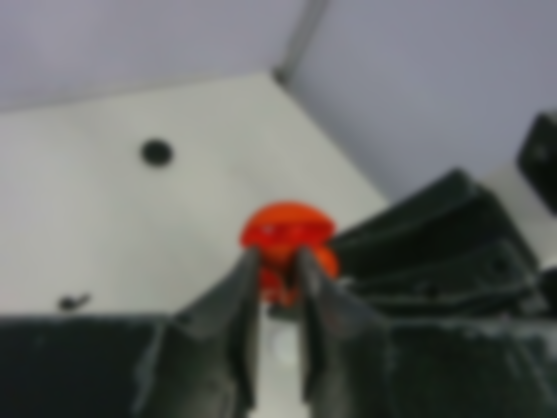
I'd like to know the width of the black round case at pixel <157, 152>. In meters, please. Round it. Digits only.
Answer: 0.05
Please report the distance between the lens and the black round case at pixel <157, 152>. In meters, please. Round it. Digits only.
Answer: 0.56
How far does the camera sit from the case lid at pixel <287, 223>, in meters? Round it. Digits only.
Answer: 0.16
